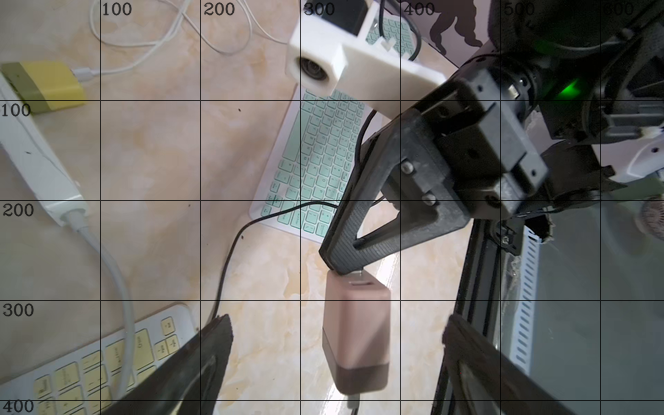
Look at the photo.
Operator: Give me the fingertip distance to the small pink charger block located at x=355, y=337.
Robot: about 1.6 centimeters
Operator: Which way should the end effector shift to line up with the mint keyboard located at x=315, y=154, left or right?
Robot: left
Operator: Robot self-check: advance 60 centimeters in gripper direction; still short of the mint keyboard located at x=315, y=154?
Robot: no
